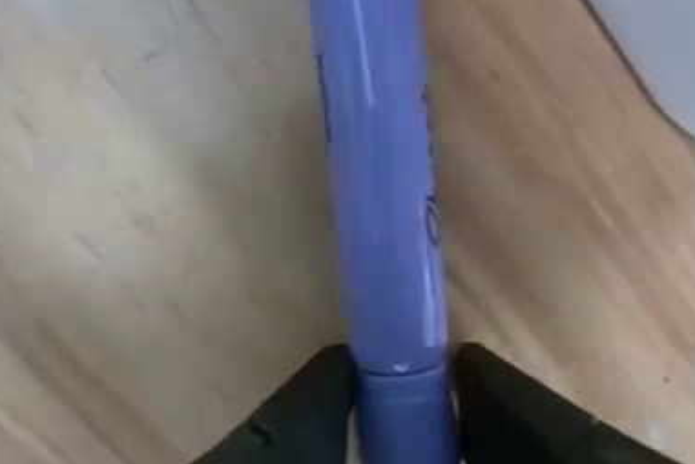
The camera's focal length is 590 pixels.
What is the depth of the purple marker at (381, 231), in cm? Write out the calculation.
Real span ~ 1.5 cm
Edges: (339, 236), (437, 225)
Apparent span = sqrt((437 - 339)**2 + (236 - 225)**2) = 99 px
Distance = focal length * real span / apparent span = 590 * 1.5 / 99 = 8.9 cm
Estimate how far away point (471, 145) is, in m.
0.10
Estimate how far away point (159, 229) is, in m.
0.10
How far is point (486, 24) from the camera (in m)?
0.10
